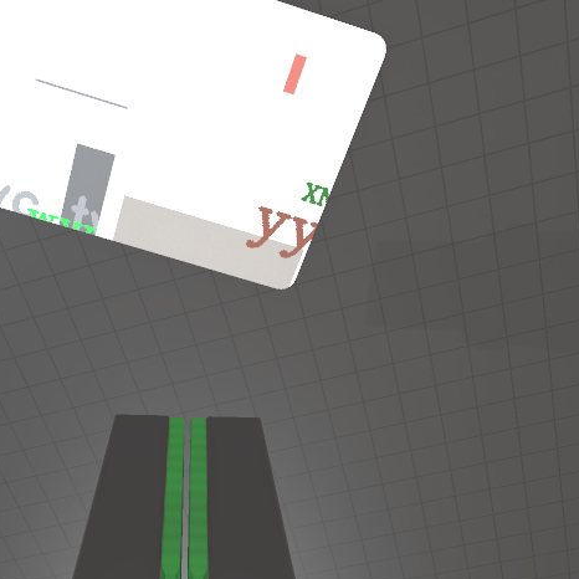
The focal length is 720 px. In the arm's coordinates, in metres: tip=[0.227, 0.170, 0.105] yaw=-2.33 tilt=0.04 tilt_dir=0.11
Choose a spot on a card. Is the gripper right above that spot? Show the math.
Card: pixel (144, 119)
Going straight down, the gripper lands at: (199, 284)
Offset right in the picture: about -0.012 m
Offset up in the picture: about 0.034 m
Picture right, in the arm's axes = (cos(yaw), sin(yaw)) = (cos(-2.33), sin(-2.33)) = (-0.688, -0.725)
Picture up, in the arm's axes = (-sin(yaw), cos(yaw)) = (0.725, -0.688)
Move = offset right * picture right + offset up * picture up = -0.012 * (-0.688, -0.725) + 0.034 * (0.725, -0.688) = (0.033, -0.015) m
Target = tip + move = (0.227, 0.170) + (0.033, -0.015) = (0.260, 0.155) m
Distance to move = sqrt(0.033^2 + (-0.015)^2) = 0.036 m
Lined up (within 0.02 m)? 0.036 >= 0.02, so no
